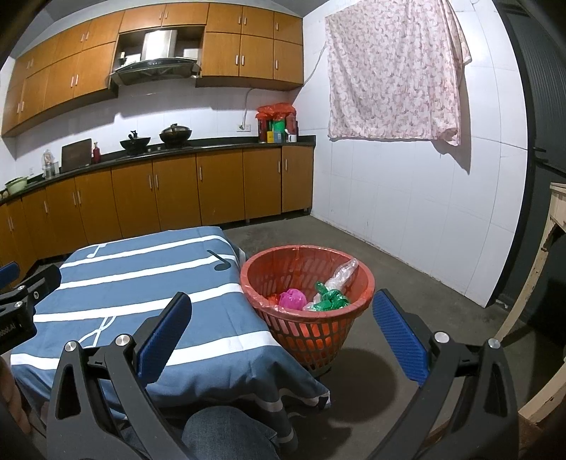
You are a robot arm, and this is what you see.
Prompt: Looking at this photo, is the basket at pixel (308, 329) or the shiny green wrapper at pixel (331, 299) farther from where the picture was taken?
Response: The shiny green wrapper

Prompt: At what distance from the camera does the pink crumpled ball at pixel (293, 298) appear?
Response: 429 mm

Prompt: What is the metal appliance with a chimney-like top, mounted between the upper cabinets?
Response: A range hood

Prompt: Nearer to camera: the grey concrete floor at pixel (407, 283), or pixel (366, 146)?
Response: The grey concrete floor at pixel (407, 283)

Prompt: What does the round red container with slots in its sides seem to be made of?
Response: It seems to be made of plastic.

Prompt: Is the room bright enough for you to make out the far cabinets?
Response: Yes, the room is well lit and the far cabinets are clear.

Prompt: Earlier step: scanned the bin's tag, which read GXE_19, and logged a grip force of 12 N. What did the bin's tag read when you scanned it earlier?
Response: GXE_19

